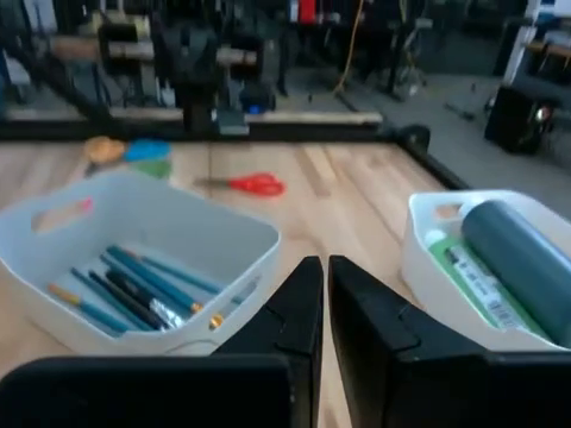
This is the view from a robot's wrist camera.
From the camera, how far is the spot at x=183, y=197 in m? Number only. 0.36
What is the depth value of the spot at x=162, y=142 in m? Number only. 0.66
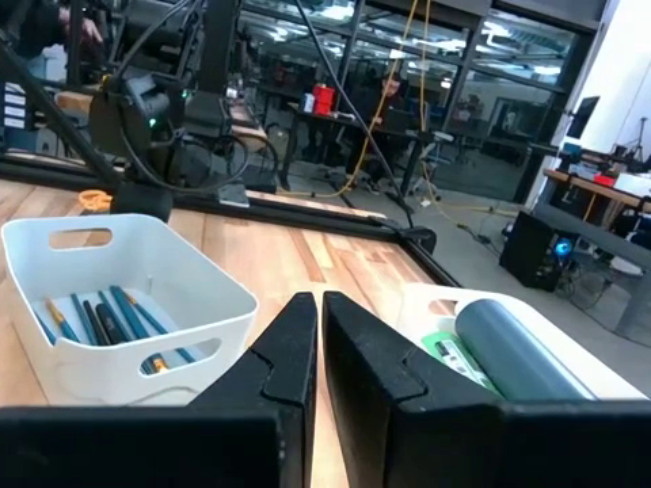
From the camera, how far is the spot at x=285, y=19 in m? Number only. 3.32
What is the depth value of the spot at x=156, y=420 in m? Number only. 0.03
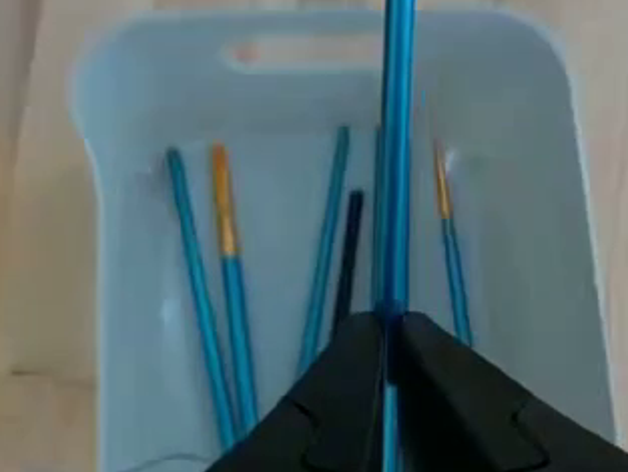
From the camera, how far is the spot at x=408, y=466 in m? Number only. 0.09
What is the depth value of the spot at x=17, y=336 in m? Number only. 0.24
